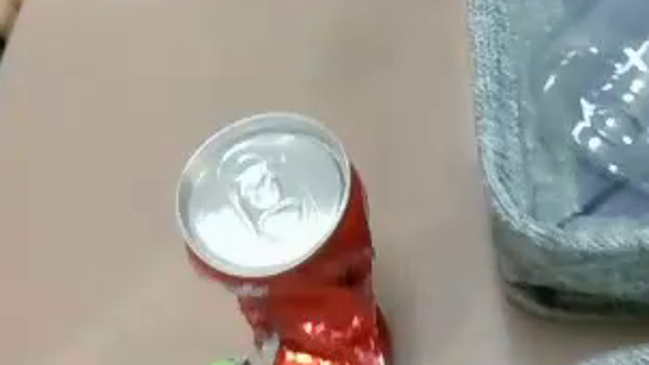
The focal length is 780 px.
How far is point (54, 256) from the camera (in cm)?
35.8
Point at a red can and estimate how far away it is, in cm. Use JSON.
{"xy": [271, 192], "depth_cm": 21.3}
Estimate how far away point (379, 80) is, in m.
0.374
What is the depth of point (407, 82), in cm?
37.2
